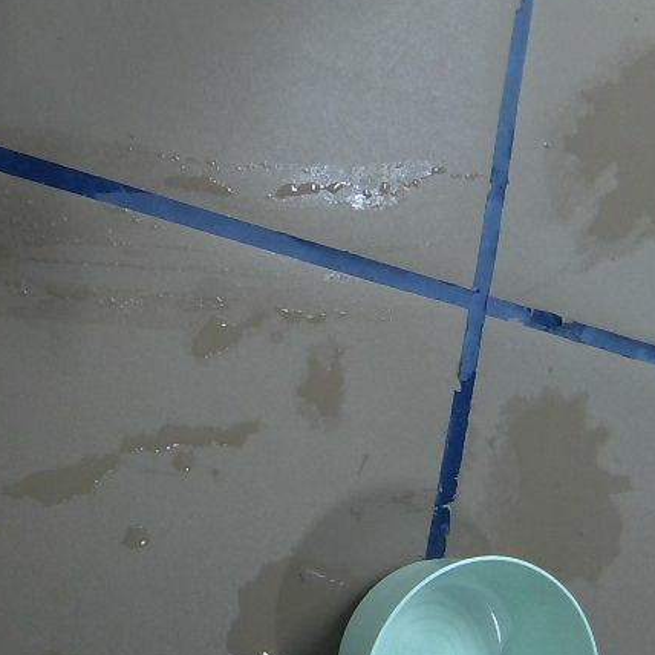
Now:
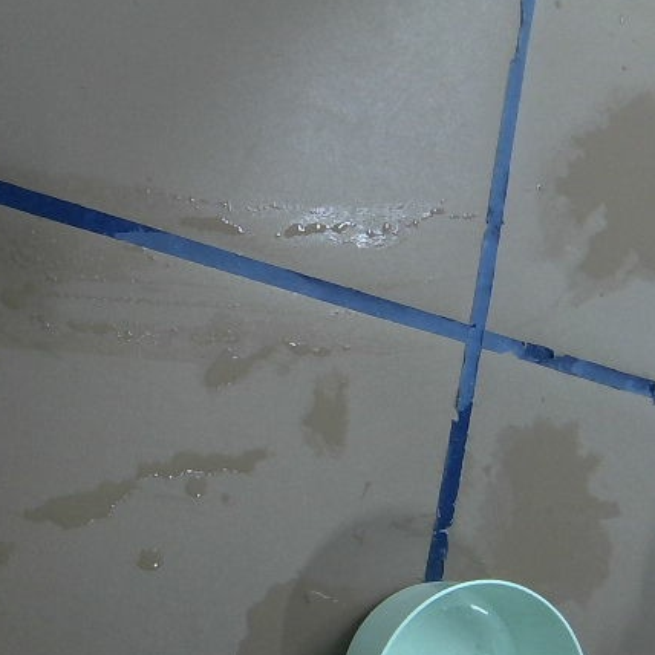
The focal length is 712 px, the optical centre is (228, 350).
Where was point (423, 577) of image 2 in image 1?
[424, 554]
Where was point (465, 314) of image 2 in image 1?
[468, 279]
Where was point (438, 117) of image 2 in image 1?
[439, 70]
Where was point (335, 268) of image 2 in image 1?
[331, 231]
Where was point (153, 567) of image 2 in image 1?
[140, 544]
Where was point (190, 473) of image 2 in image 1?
[177, 447]
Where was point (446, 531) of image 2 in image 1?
[448, 507]
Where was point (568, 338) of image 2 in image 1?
[577, 304]
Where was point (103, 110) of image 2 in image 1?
[81, 63]
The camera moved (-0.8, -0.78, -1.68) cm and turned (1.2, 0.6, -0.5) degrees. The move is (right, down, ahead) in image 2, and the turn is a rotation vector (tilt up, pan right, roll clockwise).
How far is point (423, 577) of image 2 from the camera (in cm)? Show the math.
Same point in image 1: (424, 554)
Lens distortion: small
With the camera's turn undone = (424, 554) rotated by (-1.2, -0.6, 0.5) degrees = (415, 571)
Disparity in x = 415 − 423 = -8 px, too small to triangulate
Depth by eye ≈ 35.6 cm
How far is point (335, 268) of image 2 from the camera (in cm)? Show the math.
Same point in image 1: (331, 231)
Lens distortion: small
With the camera's turn undone = (331, 231) rotated by (-1.2, -0.6, 0.5) degrees = (324, 247)
Disparity in y = 247 − 268 = -21 px
Pixels from centre = 247 − 350 = -103 px
Depth = (focal length × move down − pixels from centre × move ahead) ÷ disparity = (712 × (-0.78) − (-103) × (-1.68)) ÷ (-21) = (-555.36 − 173.04) ÷ (-21) = -728.4 ÷ (-21) = 34.7 cm
